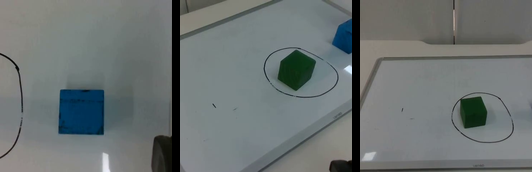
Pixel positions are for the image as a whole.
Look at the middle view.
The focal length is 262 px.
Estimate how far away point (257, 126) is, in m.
0.465
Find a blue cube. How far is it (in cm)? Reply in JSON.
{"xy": [349, 35], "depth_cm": 56.7}
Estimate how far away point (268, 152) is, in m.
0.431
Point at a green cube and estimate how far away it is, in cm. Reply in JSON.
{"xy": [296, 69], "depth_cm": 48.6}
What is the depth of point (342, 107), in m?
0.495
